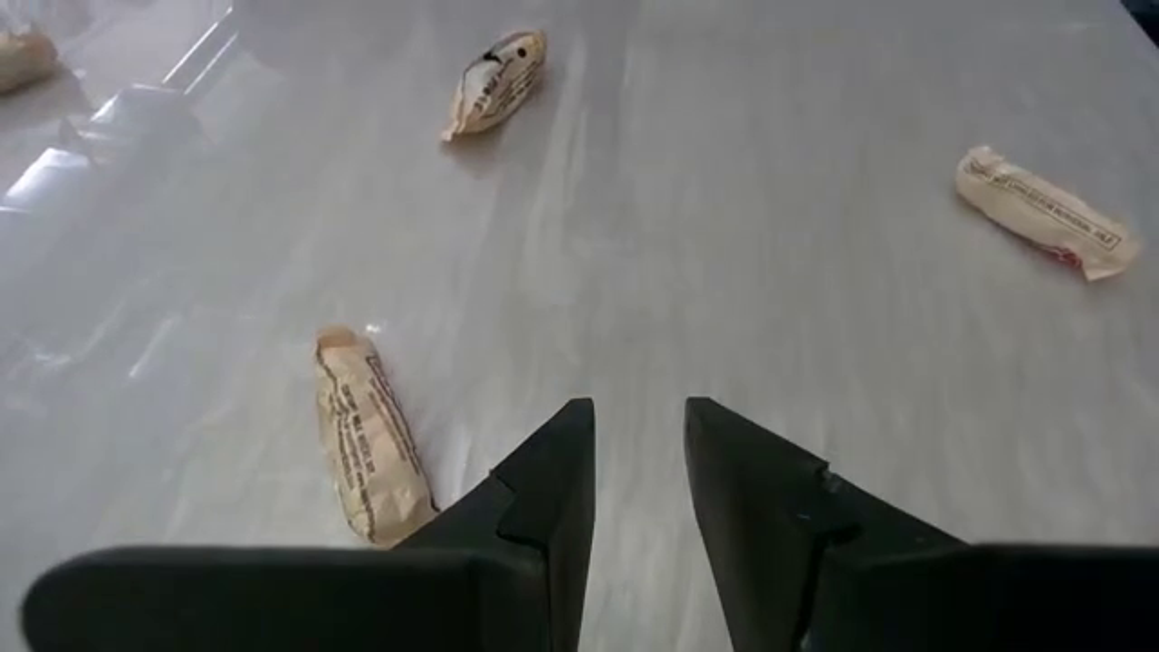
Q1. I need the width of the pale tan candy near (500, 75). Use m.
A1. 0.028 meters

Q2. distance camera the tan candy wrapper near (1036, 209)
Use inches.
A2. 9.6 inches

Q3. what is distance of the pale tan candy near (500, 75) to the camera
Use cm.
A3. 27.5 centimeters

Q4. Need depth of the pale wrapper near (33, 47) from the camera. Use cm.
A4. 27.2 centimeters

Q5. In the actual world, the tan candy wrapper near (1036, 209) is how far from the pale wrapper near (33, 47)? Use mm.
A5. 455 millimeters

